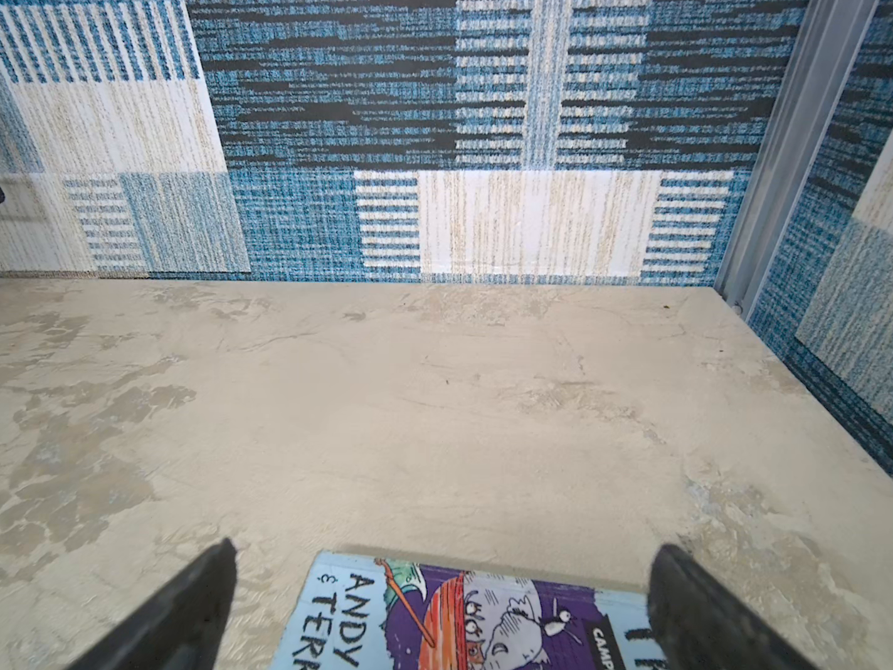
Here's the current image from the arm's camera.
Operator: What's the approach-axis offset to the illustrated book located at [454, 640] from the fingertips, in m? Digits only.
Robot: 0.039
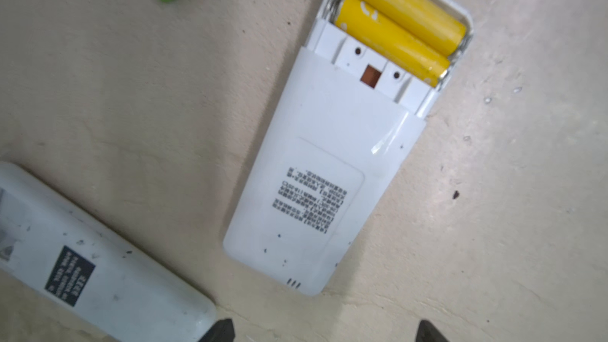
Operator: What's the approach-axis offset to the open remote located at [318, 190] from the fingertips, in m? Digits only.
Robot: 0.031
